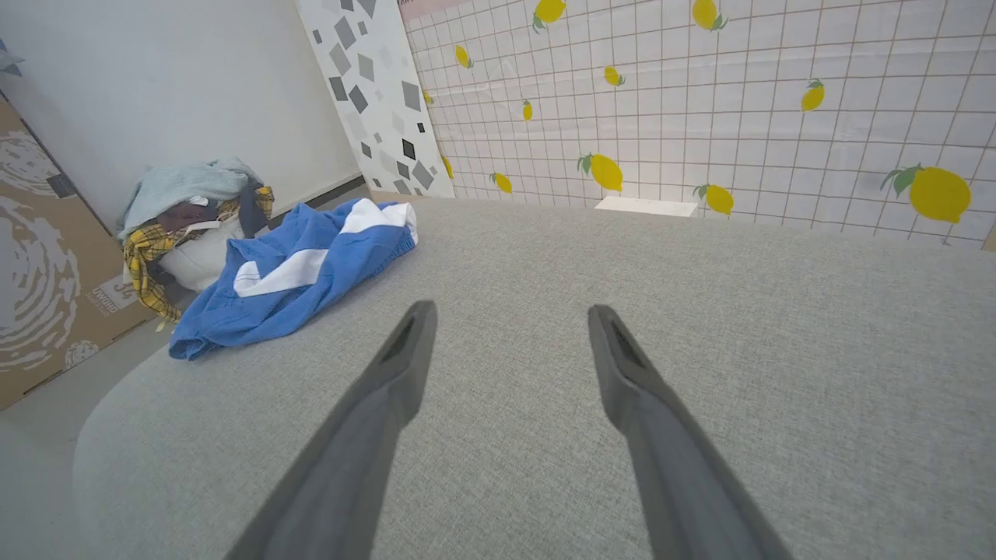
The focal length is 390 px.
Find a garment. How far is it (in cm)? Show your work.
Position in the image: (292, 271)
Edge pixels: (176, 329), (412, 208)
Apparent span = √((412 - 176)² + (329 - 208)²) = 265 px
Physical span ≈ 25.1 cm
Depth = focal length × physical span / apparent span = 390 × 25.1 / 265 = 36.9 cm
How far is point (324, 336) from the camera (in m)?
0.330
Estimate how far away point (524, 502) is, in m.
0.181
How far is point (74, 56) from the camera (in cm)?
119.0
